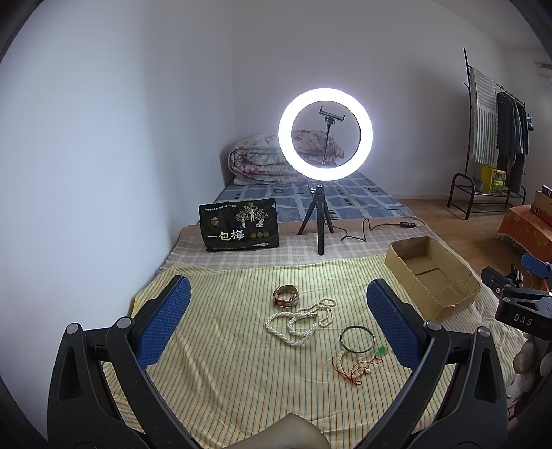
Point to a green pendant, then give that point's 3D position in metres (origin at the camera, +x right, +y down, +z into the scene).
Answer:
(381, 352), at (0.192, 0.246, 0.298)

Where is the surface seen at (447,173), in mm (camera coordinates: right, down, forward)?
(1861, -482, 1725)

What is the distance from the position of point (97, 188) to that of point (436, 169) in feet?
8.273

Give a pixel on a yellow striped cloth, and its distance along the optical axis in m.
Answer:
(214, 345), 0.337 m

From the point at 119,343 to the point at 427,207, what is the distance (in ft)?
7.328

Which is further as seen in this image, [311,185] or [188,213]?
[311,185]

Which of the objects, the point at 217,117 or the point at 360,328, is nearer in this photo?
the point at 360,328

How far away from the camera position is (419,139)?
1.618 meters

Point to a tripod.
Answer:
[324, 138]

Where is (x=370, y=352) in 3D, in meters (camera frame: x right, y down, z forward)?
(0.171, 0.246, 0.304)

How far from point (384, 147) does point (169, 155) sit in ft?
5.768

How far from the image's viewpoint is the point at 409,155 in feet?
5.564

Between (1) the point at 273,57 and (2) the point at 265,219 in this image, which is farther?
(1) the point at 273,57

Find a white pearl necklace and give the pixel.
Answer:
[300,319]

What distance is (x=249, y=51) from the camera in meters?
1.362

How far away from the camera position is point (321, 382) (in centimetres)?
26.5

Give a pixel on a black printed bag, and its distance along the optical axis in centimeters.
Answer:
(239, 225), 62.7 centimeters

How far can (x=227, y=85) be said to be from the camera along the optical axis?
1.352 m

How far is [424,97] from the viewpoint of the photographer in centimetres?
143.2

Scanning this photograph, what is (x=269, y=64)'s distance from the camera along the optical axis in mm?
1416

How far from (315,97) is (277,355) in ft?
1.885

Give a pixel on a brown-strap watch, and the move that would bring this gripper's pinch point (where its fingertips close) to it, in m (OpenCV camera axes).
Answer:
[285, 296], offset (0.021, 0.144, 0.332)

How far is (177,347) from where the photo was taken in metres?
0.322
